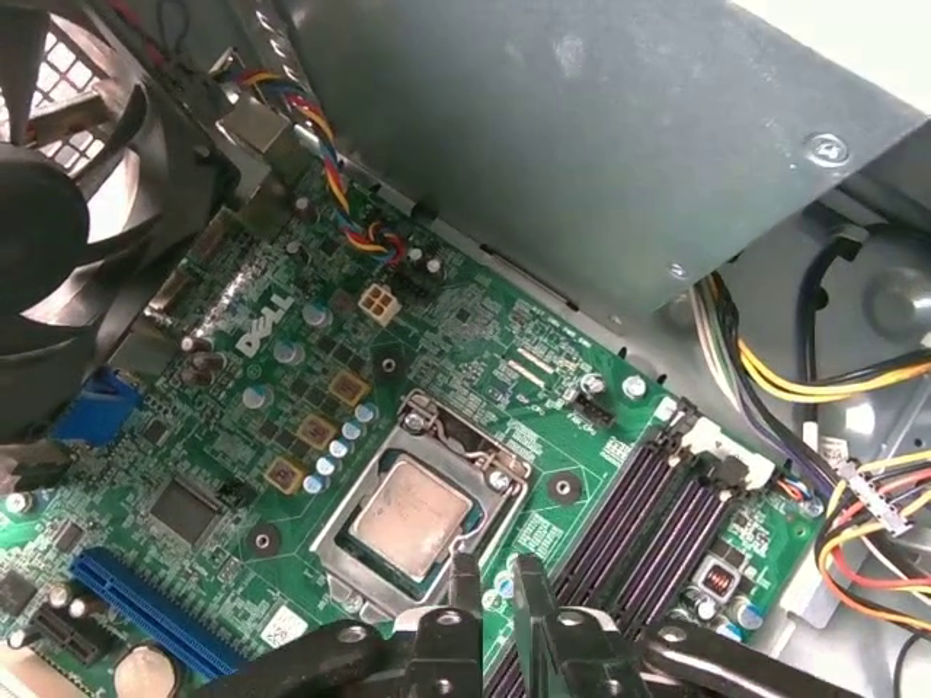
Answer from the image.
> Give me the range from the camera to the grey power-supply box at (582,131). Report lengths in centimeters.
around 11.4 cm
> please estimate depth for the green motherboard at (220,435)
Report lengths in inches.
around 8.0 in
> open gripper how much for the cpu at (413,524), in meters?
around 0.029 m
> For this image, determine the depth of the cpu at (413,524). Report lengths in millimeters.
around 193 mm
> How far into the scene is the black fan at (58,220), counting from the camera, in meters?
around 0.120 m
